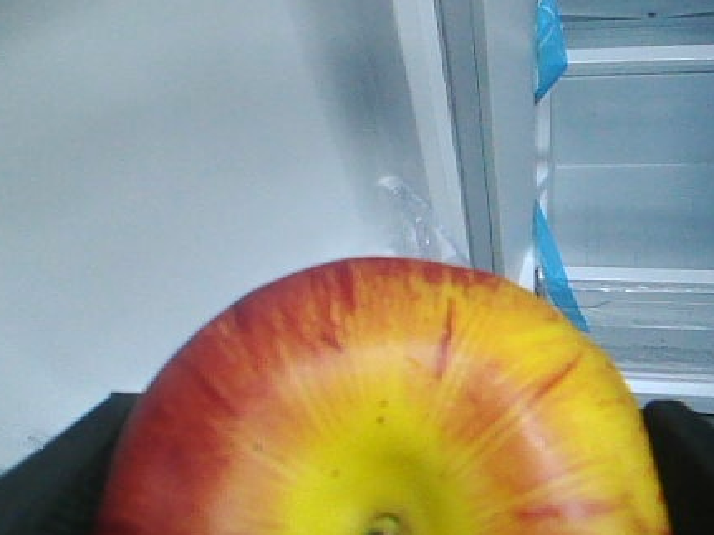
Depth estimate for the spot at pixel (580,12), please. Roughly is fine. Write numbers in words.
One hundred seven centimetres.
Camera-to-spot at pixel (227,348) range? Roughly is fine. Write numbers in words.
Nine centimetres.
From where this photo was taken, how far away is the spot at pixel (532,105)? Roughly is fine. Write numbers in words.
Seventy centimetres.
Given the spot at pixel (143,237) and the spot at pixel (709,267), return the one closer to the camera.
The spot at pixel (143,237).
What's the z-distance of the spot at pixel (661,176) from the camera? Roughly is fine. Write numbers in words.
One hundred seventeen centimetres.
